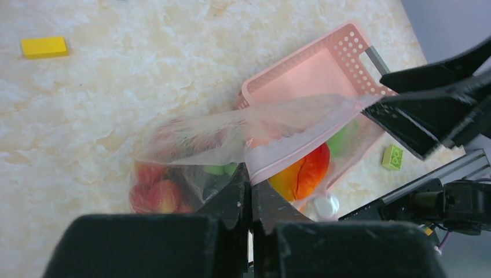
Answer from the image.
A grasp on the yellow block at (43, 47) requires a jaw opening of about 2.9 centimeters.
Relative to the camera, the yellow block at (43, 47) sits at a depth of 35.1 centimeters.
